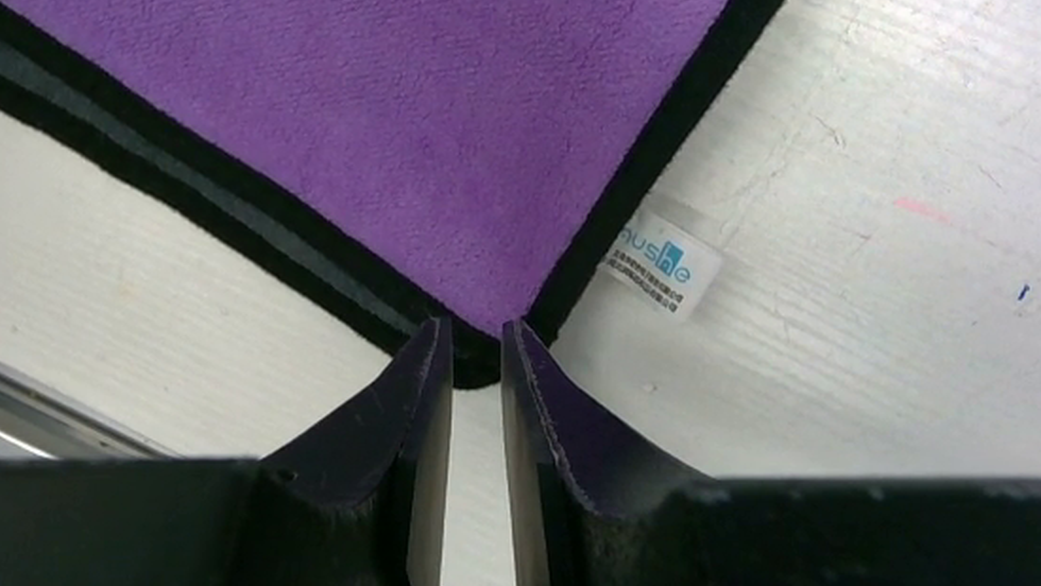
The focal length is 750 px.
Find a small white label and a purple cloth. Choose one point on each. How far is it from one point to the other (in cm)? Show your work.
Small white label: pixel (652, 258), depth ≈ 20.1 cm
Purple cloth: pixel (426, 0), depth ≈ 19.1 cm
Offset across the image ≈ 9.0 cm
Depth offset = 20.1 − 19.1 = 1.0 cm
Straight-line distance = √(offset across the image² + depth offset²) = √(9.0² + 1.0²) = 9.1 cm
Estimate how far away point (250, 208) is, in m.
0.216
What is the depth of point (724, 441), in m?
0.211
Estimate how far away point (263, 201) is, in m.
0.214
